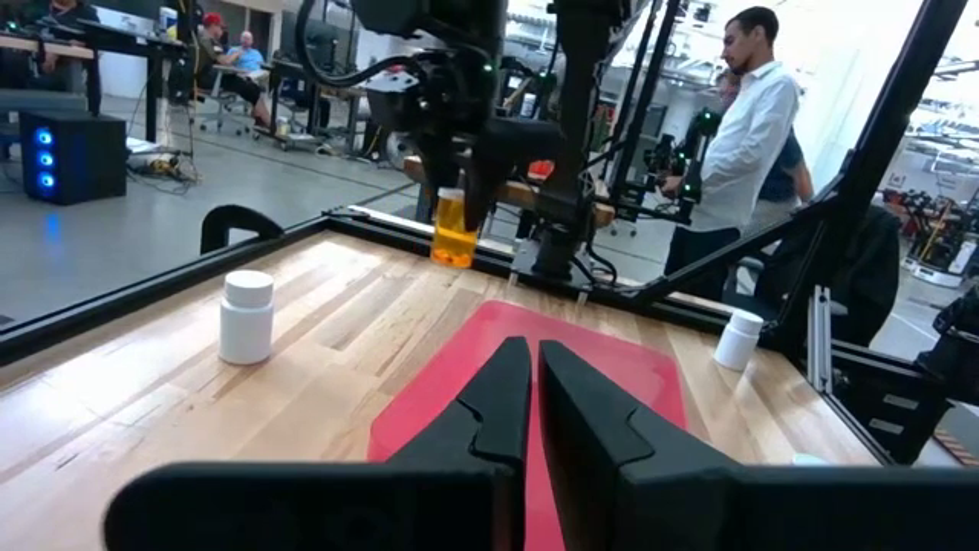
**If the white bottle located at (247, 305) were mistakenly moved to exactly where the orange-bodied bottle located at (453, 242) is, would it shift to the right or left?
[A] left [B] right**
B

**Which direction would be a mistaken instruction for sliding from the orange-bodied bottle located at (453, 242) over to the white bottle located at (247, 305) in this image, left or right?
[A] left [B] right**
B

